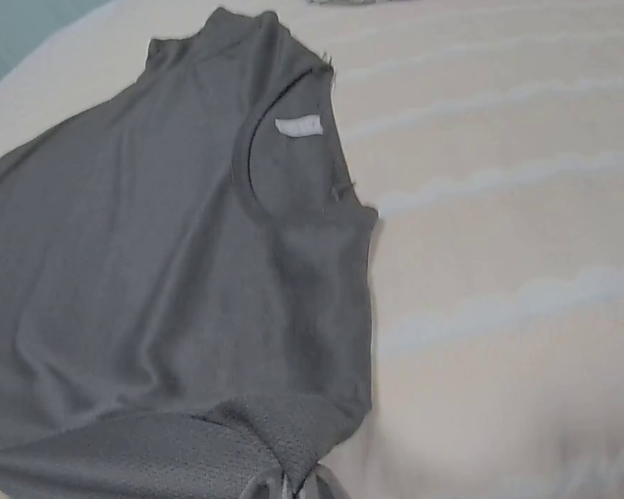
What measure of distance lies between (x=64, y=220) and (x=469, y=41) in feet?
1.252

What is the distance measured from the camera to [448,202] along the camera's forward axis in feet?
0.633

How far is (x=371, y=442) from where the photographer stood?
0.138 m

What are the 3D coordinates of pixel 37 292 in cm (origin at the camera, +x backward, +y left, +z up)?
(-22.7, 20.3, -2.9)

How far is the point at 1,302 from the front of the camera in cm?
23.4

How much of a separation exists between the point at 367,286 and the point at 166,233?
0.452 feet

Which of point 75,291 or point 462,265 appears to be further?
point 75,291

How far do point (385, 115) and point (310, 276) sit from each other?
0.461ft

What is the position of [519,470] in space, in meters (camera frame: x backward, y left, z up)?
(-0.119, -0.084, -0.085)

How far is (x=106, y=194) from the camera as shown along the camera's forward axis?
0.281 metres

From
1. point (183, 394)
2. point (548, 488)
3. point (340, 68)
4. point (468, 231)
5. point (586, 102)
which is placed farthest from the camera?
point (340, 68)

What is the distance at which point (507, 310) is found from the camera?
0.493ft

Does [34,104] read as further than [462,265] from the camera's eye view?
Yes

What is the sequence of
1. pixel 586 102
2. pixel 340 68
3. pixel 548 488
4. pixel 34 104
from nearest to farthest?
pixel 548 488 < pixel 586 102 < pixel 340 68 < pixel 34 104

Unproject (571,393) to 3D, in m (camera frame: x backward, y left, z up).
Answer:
(-0.125, -0.106, -0.056)

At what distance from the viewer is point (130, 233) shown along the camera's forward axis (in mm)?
238

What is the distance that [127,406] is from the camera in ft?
0.515

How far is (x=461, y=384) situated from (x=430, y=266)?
2.27 inches

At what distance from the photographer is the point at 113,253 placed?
23.0 centimetres

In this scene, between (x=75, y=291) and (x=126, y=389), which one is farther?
(x=75, y=291)

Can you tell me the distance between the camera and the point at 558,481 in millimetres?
114

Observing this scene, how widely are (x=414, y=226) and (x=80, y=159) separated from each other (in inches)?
13.25

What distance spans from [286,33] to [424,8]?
15.0 cm
